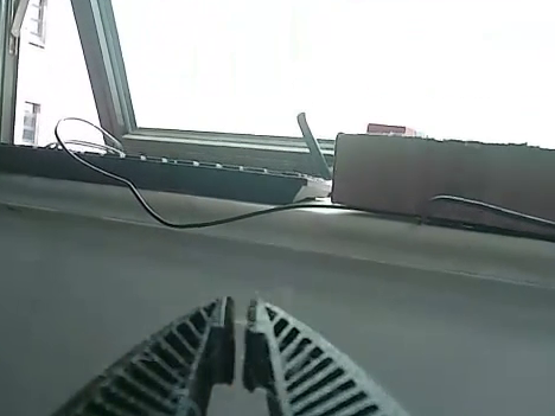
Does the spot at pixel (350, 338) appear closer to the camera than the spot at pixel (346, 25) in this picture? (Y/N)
Y

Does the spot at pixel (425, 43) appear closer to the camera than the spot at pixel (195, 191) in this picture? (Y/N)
N

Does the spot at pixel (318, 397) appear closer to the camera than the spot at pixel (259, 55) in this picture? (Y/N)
Y

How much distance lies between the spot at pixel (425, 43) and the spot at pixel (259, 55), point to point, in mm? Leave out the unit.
243

